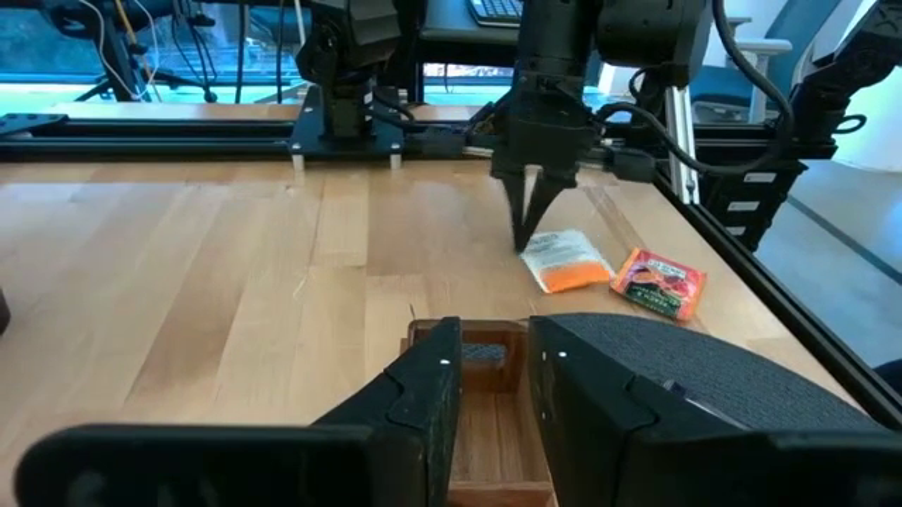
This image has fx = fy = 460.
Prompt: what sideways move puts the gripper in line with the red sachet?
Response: 15.8 cm to the right

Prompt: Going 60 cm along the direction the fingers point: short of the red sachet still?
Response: no

